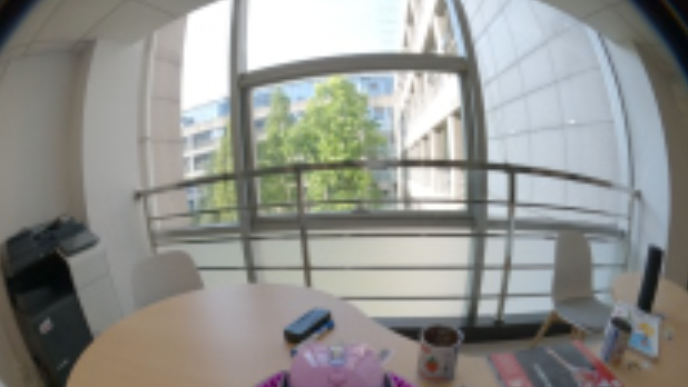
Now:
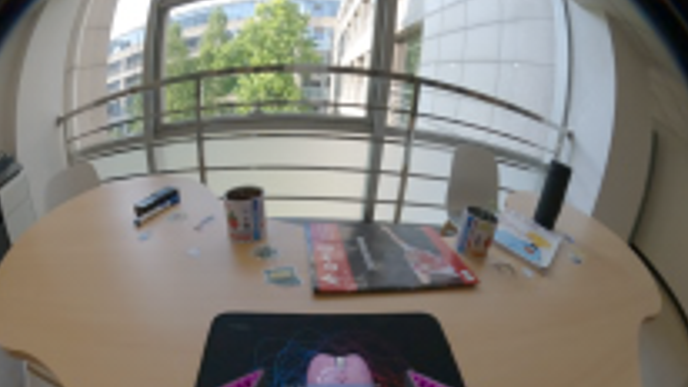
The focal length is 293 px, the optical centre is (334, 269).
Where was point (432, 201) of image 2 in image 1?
[533, 291]
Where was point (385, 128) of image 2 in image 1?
[487, 221]
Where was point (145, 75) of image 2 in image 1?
[235, 160]
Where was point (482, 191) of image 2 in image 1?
[580, 276]
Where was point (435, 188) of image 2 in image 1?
[536, 277]
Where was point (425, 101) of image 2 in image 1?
[522, 189]
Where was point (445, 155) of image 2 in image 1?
[545, 242]
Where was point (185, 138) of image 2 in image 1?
[286, 234]
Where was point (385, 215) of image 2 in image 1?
[489, 309]
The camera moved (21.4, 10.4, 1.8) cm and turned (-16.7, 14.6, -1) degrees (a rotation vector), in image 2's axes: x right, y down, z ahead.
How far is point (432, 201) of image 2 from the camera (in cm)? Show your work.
Match in image 1: (533, 291)
Lens distortion: too large to triangulate
Depth by eye ≈ 192.2 cm
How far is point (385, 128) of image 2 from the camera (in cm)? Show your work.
Match in image 1: (487, 221)
Lens distortion: too large to triangulate
Depth by eye ≈ 163.9 cm
